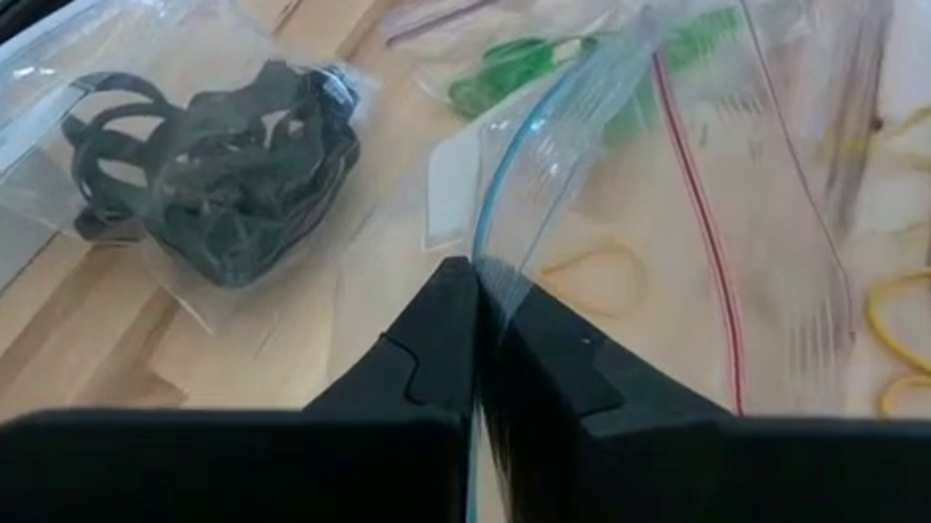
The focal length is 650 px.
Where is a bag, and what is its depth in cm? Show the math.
Pixel: (140, 126)
Edges: (39, 24), (302, 245)
Span in pixels = sqrt((302 - 39)^2 + (245 - 24)^2) = 344 px
Real span ≈ 15.0 cm
Distance from the camera = focal length * real span / span in pixels = 650 * 15.0 / 344 = 28.3 cm
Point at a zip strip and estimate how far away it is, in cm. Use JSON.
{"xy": [661, 56], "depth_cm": 32.0}
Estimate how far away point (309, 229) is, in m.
0.270
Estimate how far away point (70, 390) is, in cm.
26.1
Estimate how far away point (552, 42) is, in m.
0.332
